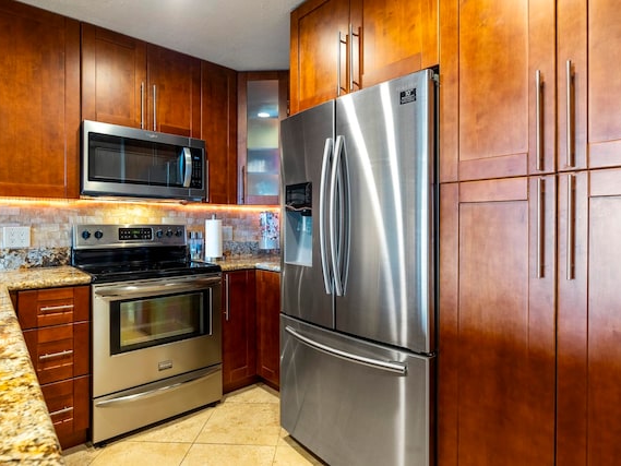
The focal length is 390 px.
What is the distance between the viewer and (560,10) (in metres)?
1.19

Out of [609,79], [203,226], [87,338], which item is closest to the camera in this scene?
[609,79]

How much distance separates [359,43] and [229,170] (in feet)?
4.82

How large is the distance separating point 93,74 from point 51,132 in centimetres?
43

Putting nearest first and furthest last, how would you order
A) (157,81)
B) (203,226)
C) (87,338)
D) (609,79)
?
(609,79), (87,338), (157,81), (203,226)

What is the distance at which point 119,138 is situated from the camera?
236cm

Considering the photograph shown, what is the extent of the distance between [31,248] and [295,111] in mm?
1798

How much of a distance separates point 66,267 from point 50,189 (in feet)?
1.62

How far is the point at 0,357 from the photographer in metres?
0.80

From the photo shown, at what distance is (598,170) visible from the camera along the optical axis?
1.11 metres

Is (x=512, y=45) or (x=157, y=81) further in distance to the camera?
(x=157, y=81)

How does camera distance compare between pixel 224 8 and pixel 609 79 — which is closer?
pixel 609 79

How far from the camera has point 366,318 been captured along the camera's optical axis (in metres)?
1.63

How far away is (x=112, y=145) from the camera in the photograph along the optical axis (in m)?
2.35

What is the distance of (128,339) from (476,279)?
6.01ft

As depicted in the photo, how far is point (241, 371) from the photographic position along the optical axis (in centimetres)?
268

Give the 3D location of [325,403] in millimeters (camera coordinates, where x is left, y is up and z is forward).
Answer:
(-71, -807, 1847)

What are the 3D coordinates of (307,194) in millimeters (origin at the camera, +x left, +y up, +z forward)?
(17, 189, 1926)

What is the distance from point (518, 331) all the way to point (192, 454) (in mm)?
1679

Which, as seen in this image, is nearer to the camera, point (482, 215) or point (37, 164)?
point (482, 215)

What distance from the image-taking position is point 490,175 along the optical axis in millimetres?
1336

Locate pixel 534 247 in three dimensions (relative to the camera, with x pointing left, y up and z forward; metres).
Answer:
(-0.70, -0.04, 1.24)

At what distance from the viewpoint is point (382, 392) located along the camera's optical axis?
1583 millimetres
